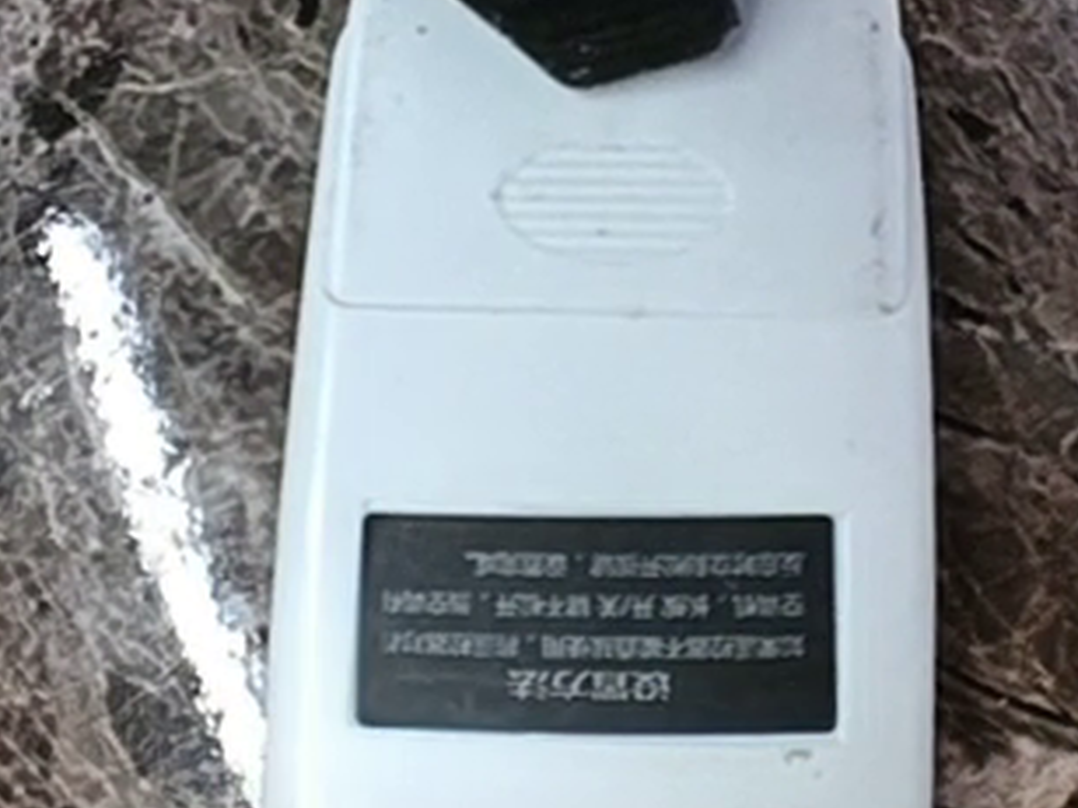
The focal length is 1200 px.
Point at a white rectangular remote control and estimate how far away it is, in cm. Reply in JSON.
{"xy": [600, 781], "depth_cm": 8.5}
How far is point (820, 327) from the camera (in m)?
0.096
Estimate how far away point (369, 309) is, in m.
0.098
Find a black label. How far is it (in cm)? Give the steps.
Pixel: (516, 624)
Opposite edges: (362, 623), (831, 627)
Size in the image = sqrt((831 - 362)^2 + (627 - 623)^2) = 469 px
True size: about 3.6 cm
Depth = focal length * true size / size in the image = 1200 * 3.6 / 469 = 9.2 cm
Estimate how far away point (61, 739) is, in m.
0.106
